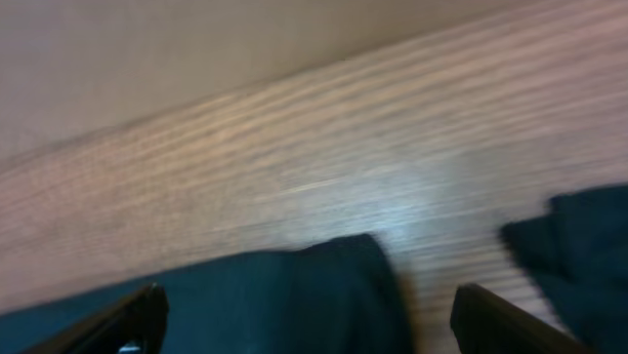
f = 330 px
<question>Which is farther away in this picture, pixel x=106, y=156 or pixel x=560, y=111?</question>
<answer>pixel x=106, y=156</answer>
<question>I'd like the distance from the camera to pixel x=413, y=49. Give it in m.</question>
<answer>0.208</answer>
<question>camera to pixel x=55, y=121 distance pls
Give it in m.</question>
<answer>0.235</answer>
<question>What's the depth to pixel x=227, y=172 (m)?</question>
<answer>0.221</answer>
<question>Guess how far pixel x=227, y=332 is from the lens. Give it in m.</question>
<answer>0.180</answer>
